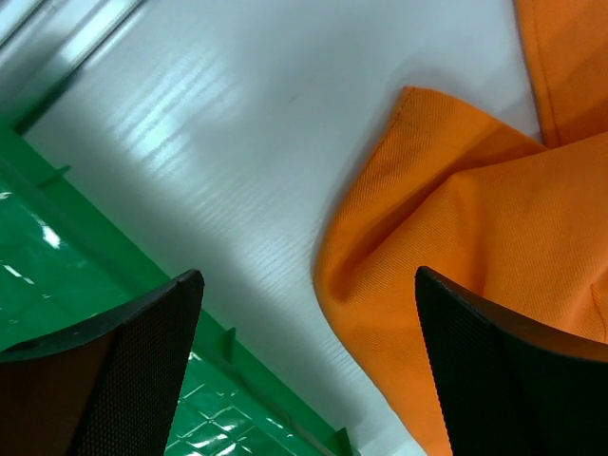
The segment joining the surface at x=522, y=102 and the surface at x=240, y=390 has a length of 22 cm.
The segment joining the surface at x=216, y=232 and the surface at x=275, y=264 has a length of 4 cm.
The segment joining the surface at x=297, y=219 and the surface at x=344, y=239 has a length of 3 cm.
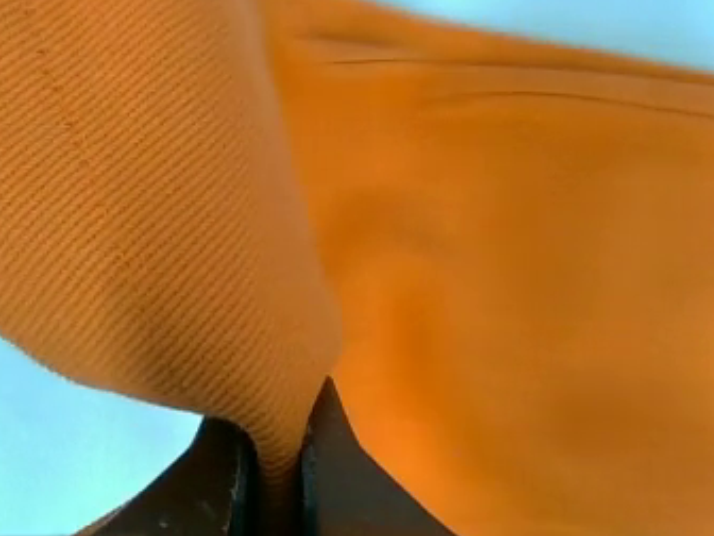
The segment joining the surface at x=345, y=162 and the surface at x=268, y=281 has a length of 21 cm.
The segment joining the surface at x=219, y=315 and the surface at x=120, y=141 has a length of 3 cm.
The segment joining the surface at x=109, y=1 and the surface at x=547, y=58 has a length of 23 cm.
